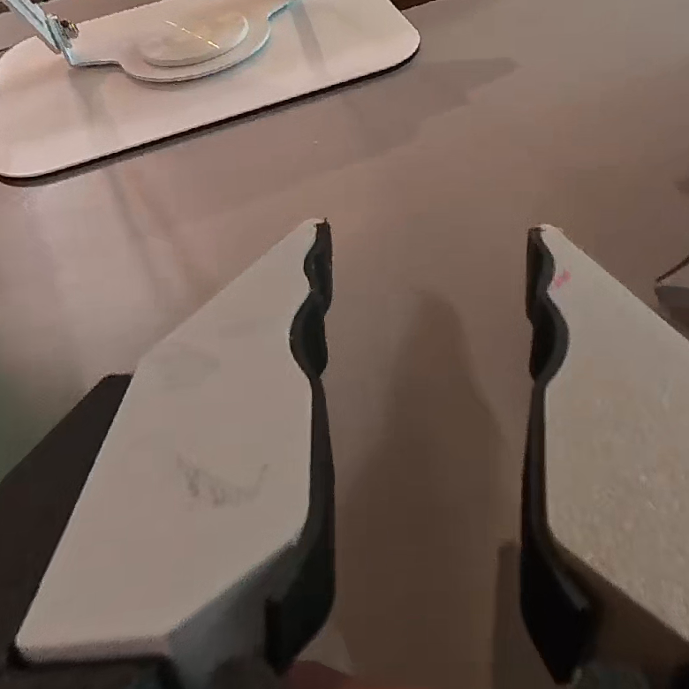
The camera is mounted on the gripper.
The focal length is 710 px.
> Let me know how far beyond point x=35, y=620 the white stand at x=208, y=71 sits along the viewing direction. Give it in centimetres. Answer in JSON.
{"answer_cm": 30.7}
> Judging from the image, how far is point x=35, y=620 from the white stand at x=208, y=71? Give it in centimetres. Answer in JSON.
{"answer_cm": 35.4}
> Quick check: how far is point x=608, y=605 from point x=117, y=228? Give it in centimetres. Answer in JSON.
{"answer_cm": 28.7}
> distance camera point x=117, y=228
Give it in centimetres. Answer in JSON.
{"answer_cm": 31.6}
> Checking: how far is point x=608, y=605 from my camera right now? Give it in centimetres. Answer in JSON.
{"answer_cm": 6.6}
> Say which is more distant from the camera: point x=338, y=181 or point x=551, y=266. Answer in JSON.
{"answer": "point x=338, y=181"}
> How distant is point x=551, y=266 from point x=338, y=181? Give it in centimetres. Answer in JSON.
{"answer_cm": 20.4}
